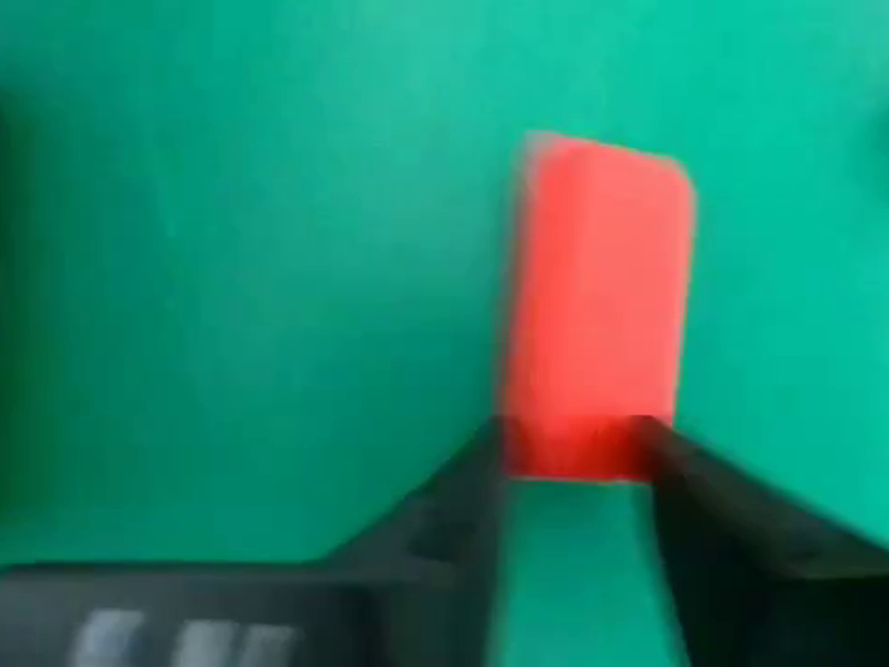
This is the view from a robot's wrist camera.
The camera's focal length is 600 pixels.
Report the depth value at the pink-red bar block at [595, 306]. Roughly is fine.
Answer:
About 4 in
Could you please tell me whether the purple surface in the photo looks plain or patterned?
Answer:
It's plain, but green, not purple.
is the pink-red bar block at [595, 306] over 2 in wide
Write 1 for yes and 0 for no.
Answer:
0
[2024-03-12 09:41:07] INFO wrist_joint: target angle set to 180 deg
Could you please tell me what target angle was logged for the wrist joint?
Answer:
180 degrees
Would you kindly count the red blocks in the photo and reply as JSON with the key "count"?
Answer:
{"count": 1}
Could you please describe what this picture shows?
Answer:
A blurry close-up shows a rounded red block on a green surface, with the dark fingers of a gripper reaching toward it from below.
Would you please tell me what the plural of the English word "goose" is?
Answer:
Geese
